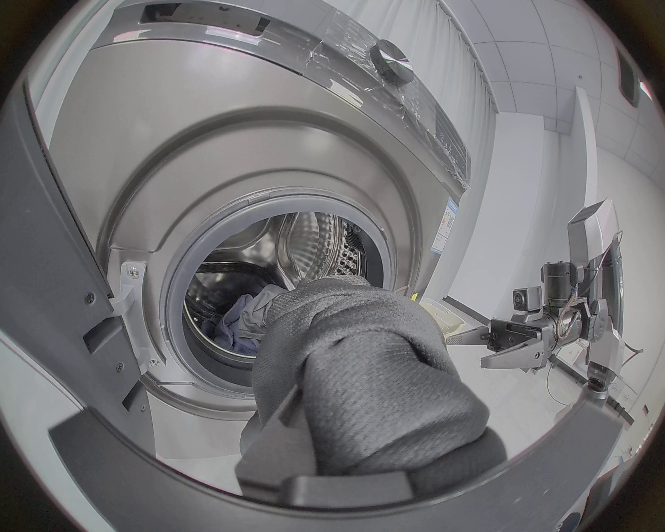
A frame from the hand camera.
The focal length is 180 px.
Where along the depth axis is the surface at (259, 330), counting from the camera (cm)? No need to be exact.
around 35 centimetres
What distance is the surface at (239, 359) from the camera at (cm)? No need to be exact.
around 27 centimetres
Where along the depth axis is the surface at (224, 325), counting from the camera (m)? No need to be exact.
around 0.31 metres
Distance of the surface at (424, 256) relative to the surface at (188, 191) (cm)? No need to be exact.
around 35 centimetres
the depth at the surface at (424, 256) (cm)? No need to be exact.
around 32 centimetres
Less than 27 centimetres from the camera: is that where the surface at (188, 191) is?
yes
